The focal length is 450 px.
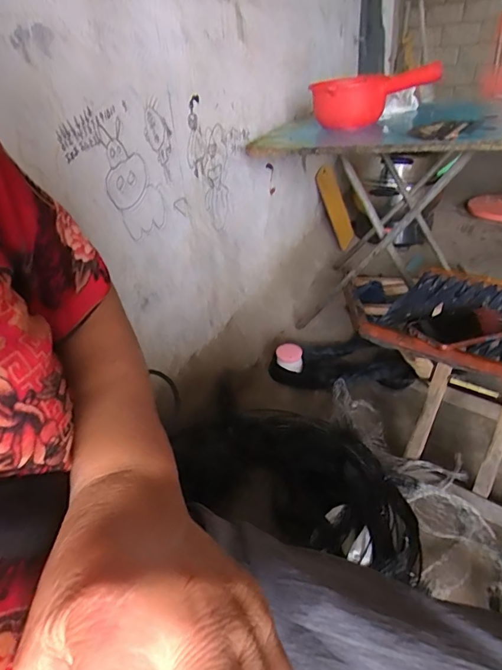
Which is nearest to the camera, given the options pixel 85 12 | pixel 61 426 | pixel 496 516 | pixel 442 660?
pixel 61 426

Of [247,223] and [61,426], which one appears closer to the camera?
[61,426]

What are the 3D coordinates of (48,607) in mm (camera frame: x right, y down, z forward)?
(-69, 92, 152)

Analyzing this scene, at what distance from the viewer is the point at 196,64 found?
30.70 inches

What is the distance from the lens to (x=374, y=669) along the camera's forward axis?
0.766ft

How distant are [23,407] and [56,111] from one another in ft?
1.611

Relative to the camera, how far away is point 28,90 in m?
0.505

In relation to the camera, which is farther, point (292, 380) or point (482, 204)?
point (482, 204)

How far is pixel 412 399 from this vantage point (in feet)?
3.054

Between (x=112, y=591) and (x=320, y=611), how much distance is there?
17.3 centimetres

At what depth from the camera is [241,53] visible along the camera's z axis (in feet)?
3.038

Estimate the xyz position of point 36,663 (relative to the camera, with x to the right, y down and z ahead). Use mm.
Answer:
(-70, 107, 147)

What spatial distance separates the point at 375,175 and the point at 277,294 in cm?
54.8

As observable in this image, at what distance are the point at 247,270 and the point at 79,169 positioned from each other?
0.558 meters

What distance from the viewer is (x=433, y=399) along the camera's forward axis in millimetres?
772

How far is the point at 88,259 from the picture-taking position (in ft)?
1.026

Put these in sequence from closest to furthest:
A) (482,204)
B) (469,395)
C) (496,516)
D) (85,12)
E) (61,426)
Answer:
1. (61,426)
2. (85,12)
3. (496,516)
4. (469,395)
5. (482,204)

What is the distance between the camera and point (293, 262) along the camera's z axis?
57.02 inches

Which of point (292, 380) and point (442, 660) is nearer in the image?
point (442, 660)

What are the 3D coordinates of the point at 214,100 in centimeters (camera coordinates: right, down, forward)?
(-7.1, -45.0, 86.3)

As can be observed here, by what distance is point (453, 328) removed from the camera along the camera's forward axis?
29.49 inches

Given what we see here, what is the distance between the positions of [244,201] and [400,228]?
1.194ft

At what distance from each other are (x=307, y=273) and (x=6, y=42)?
3.503 feet
